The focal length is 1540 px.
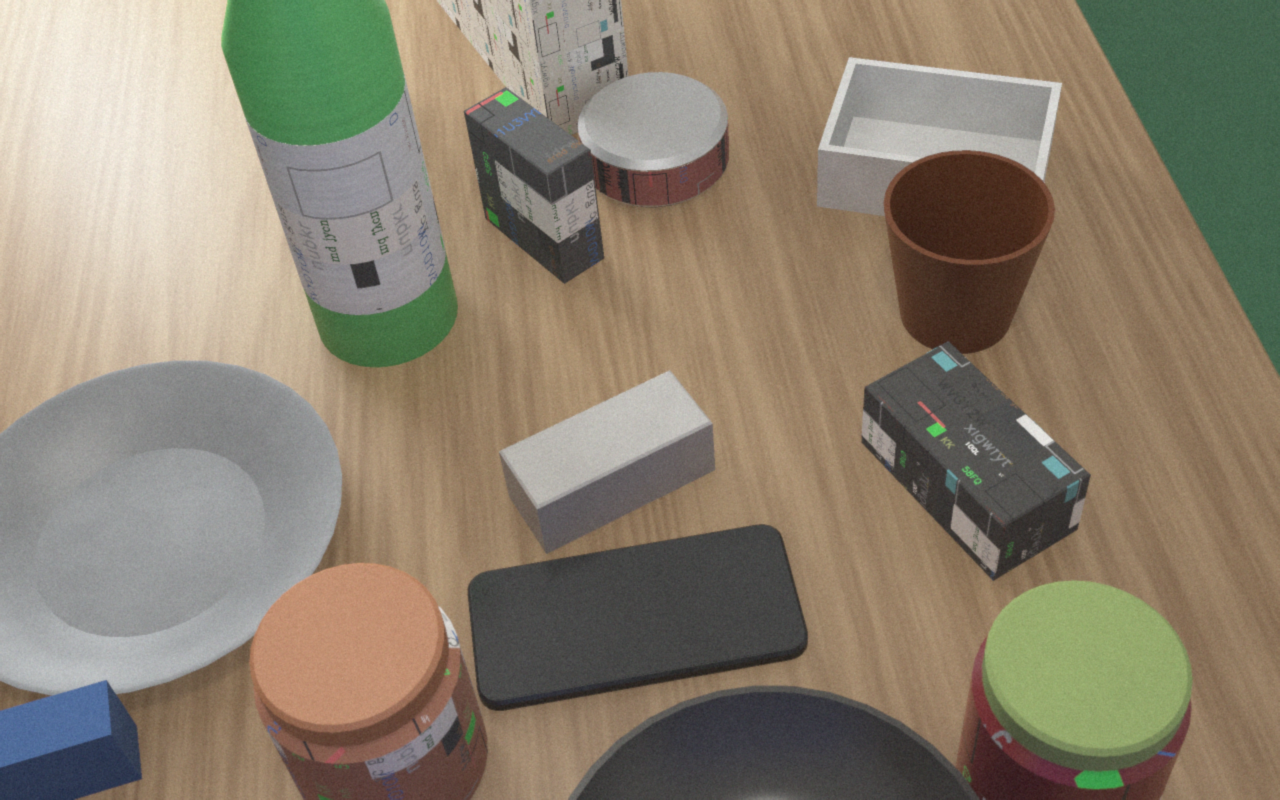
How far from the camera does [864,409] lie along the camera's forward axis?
0.726 m

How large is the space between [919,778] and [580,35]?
46.4cm

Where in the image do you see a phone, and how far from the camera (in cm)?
(634, 617), 68.2 cm

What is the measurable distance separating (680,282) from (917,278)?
0.464 feet

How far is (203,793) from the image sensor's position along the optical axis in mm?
651

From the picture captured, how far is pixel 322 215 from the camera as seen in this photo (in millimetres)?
722

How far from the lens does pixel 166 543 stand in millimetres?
733

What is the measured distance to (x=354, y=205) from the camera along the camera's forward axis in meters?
0.719

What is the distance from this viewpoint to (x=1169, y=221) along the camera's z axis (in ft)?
2.723

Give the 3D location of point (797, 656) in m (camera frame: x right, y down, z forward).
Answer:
(0.069, 0.112, 0.670)

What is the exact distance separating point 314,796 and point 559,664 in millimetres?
121

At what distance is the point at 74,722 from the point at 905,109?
551 mm

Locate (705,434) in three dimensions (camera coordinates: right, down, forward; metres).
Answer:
(0.031, 0.016, 0.717)

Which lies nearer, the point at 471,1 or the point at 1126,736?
the point at 1126,736

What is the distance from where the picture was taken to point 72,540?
29.08 inches

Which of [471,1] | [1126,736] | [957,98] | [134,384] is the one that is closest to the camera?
[1126,736]

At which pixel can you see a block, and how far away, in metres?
(608,460), 0.703 metres

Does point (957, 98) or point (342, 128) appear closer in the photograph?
point (342, 128)

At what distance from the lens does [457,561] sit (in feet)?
2.359
